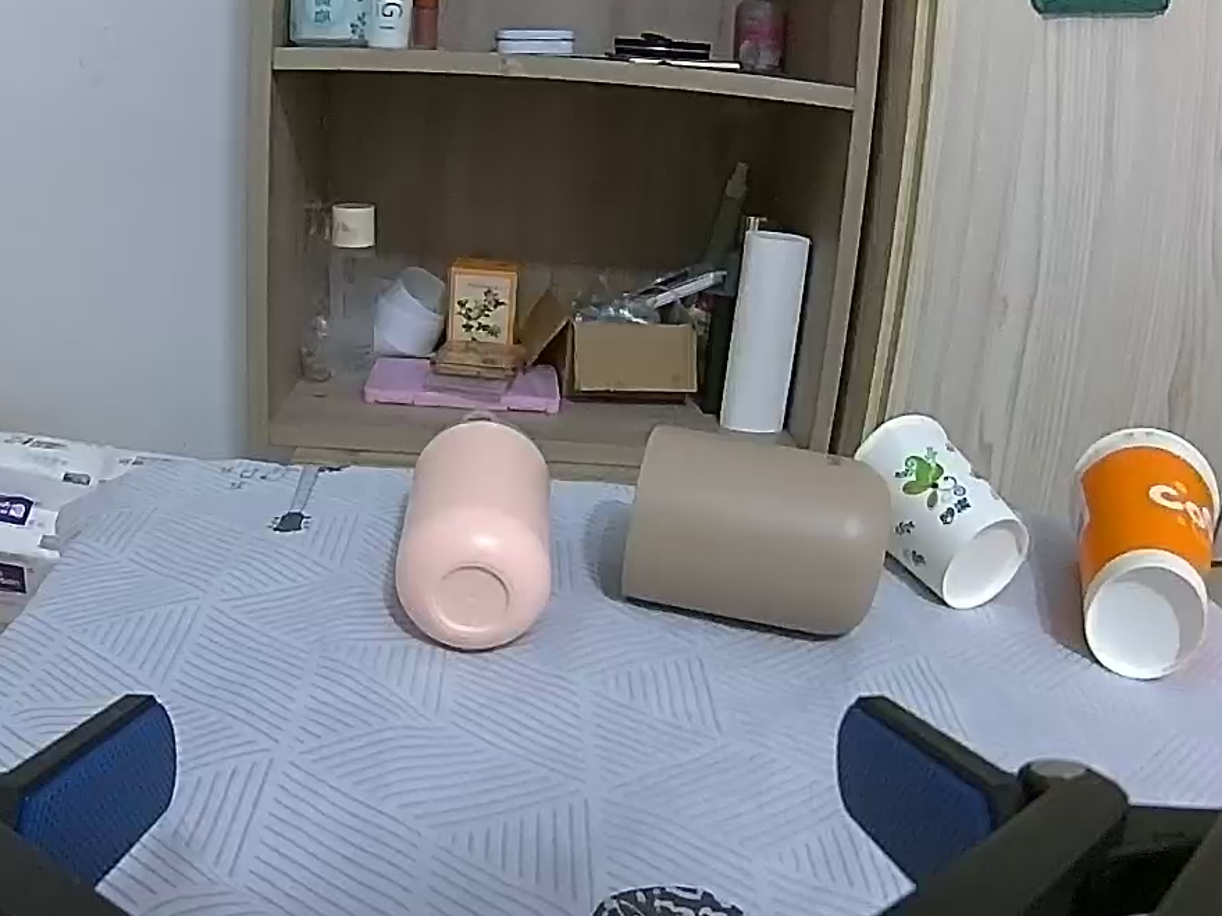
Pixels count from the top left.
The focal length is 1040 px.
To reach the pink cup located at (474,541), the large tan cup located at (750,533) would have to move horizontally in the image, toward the left.
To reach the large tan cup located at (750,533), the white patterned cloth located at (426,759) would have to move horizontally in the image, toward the right.
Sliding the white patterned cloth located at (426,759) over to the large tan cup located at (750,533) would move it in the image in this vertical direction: up.
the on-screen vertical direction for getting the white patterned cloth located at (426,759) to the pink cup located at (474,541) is up
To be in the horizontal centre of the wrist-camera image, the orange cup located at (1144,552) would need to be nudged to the left.
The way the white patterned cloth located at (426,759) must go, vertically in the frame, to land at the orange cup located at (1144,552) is up.
